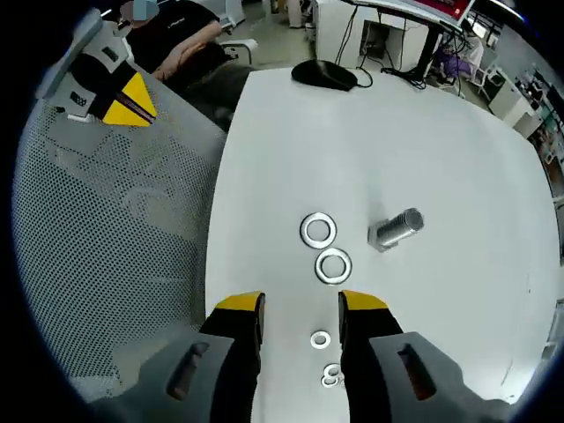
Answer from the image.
width of the washer @ x=315, y=216 (mm) ... 35
measured depth of the black computer mouse @ x=323, y=74 (mm) ... 234
the washer @ x=315, y=216 range from camera (mm) ... 186
